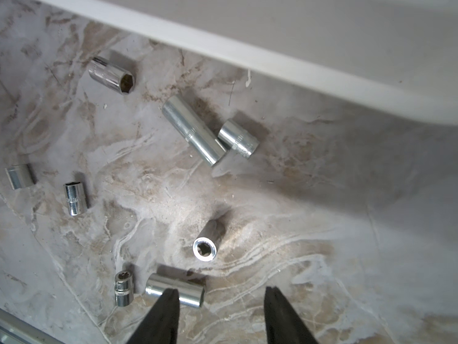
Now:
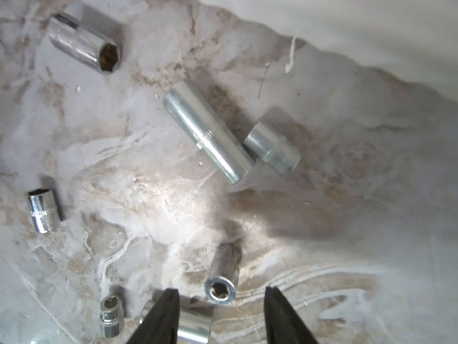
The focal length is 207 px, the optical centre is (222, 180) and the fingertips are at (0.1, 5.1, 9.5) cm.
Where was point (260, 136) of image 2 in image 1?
[228, 130]
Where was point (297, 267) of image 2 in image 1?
[268, 237]
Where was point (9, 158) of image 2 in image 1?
[53, 159]
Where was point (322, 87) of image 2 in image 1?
[272, 96]
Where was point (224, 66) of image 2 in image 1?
[204, 85]
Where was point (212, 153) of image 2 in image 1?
[195, 144]
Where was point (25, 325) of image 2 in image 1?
[53, 305]
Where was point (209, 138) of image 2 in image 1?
[192, 133]
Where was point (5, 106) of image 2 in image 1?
[53, 121]
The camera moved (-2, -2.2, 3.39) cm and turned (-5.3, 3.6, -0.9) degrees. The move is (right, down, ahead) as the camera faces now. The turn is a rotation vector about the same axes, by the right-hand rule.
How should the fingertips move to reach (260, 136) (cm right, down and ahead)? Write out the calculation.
In image 1: (228, 130)
Lens distortion: small
Without the rotation = (228, 130) rotated by (5.3, -3.6, 0.9) degrees = (216, 109)
Shift in x = 216 - 260 = -44 px
Pixels from centre = 216 - 222 = -6 px
Depth = (focal length * move right - pixels from centre * move ahead) / shift = (207 * (-2) - (-6) * 3.39) / (-44) = (-414 - (-20.34)) / (-44) = -393.66 / (-44) = 8.9 cm
Right of the camera = (x - centre x) * depth / focal length = (260 - 222) * 8.9 / 207 = 1.6 cm
Down from the camera = (y - centre y) * depth / focal length = (136 - 180) * 8.9 / 207 = -1.9 cm
From the fingertips = (right, down, depth) - fingertips = (1.6, -1.9, 8.9) - (0.1, 5.1, 9.5) = (1.5, -7.0, -0.6) cm
Between the fingers? no
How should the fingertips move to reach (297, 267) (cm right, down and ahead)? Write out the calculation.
In image 1: (268, 237)
Lens distortion: small
Without the rotation = (268, 237) rotated by (5.3, -3.6, 0.9) degrees = (253, 217)
Shift in y = 217 - 267 = -50 px
Pixels from centre = 217 - 180 = 37 px
Depth = (focal length * move down - pixels from centre * move ahead) / shift = (207 * (-2.2) - 37 * 3.39) / (-50) = (-455.4 - 125.43) / (-50) = -580.83 / (-50) = 11.6 cm
Right of the camera ≈ 4.2 cm
Down from the camera ≈ 4.5 cm
From the fingertips = (right, down, depth) - fingertips = (4.2, 4.5, 11.6) - (0.1, 5.1, 9.5) = (4.1, -0.6, 2.1) cm
Between the fingers? no
